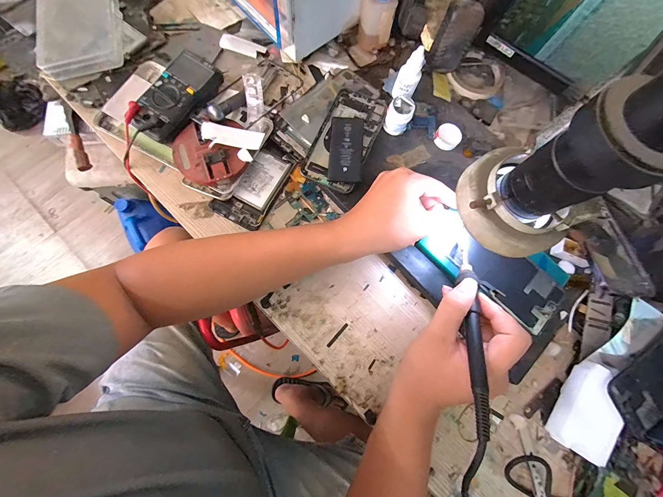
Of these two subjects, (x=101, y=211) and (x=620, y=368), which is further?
(x=101, y=211)

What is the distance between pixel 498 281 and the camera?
337 millimetres

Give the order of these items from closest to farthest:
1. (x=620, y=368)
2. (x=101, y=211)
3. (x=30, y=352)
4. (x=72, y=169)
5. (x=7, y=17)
1. (x=30, y=352)
2. (x=620, y=368)
3. (x=7, y=17)
4. (x=72, y=169)
5. (x=101, y=211)

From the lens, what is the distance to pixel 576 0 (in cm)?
29.1

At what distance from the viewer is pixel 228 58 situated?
41.7 cm

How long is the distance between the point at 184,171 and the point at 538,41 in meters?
0.467

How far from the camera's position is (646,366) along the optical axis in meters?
0.321

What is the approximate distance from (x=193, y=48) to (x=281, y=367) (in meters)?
0.947

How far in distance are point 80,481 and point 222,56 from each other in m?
0.499

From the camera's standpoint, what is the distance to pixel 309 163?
0.368 m

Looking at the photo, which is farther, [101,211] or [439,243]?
[101,211]

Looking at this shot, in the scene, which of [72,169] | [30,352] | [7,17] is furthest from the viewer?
[72,169]

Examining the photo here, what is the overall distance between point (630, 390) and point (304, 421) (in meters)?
0.724

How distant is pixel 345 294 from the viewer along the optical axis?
359 millimetres

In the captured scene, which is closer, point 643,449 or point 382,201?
point 382,201

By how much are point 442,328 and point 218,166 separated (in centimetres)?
31.4

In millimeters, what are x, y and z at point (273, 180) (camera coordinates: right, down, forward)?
(-79, -93, 379)

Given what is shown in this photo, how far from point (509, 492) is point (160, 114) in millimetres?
613

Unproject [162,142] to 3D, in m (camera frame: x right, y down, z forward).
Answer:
(-0.216, -0.136, 0.357)

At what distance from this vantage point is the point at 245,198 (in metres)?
0.371

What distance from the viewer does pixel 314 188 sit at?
38.8cm

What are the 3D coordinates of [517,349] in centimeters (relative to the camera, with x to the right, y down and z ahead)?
(15.7, 8.5, 23.5)

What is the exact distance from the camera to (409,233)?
292 mm
